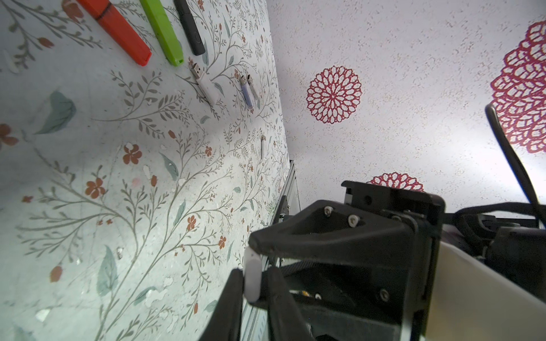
distance from camera to the small plastic usb drive at [252, 274]	0.092 m.
depth at the point at [217, 240]	0.261 m.
depth of the point at [341, 59]	0.599 m.
camera range to the point at [252, 119]	0.405 m.
